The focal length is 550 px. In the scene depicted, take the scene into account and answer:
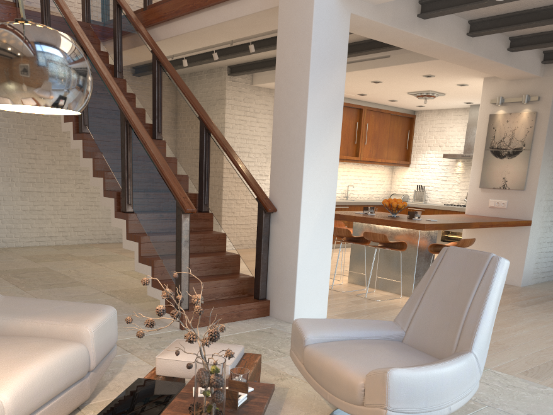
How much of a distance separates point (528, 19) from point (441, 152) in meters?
6.00

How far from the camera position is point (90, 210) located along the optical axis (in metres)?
9.73

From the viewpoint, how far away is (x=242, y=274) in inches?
220

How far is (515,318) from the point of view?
5.74 m

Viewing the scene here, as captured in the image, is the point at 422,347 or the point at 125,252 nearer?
the point at 422,347

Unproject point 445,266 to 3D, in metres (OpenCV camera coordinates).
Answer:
(0.98, 0.34, 3.21)

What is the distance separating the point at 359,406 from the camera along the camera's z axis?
2.54m

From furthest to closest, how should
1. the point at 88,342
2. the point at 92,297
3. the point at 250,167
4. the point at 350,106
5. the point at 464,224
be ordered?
the point at 350,106 → the point at 250,167 → the point at 464,224 → the point at 92,297 → the point at 88,342

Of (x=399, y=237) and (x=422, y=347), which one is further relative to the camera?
(x=399, y=237)

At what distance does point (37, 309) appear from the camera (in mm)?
3185

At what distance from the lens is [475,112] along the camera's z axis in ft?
36.1

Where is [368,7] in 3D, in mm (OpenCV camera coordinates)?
(809, -1739, 5329)

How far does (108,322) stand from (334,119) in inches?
114

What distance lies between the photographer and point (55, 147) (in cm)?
931

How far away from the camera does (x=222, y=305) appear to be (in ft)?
16.3

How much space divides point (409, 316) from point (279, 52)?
2893 mm

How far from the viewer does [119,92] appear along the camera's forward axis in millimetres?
5539

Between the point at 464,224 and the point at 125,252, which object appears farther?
the point at 125,252

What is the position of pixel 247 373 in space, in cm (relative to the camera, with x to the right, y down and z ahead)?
(-13, 74, 237)

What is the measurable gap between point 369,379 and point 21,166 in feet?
26.3

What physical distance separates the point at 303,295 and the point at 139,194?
1.81 metres

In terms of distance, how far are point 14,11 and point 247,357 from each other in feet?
20.8

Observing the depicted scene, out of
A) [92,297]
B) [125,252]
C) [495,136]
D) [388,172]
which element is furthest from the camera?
[388,172]
